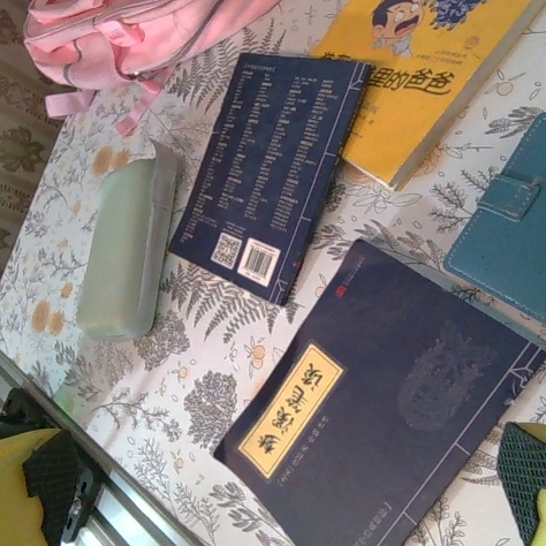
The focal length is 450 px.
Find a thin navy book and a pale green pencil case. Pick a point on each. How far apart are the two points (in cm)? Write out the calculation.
Thin navy book: at (383, 403), depth ≈ 26.9 cm
Pale green pencil case: at (123, 248), depth ≈ 39.7 cm
Offset in the image plane ≈ 22.5 cm
Depth offset = 39.7 - 26.9 = 12.8 cm
Straight-line distance = √(offset in the image plane² + depth offset²) = √(22.5² + 12.8²) = 25.9 cm
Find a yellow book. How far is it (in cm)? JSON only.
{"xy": [429, 69], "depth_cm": 30.1}
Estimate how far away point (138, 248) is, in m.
0.399
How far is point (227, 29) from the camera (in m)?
0.443
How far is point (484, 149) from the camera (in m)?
0.282
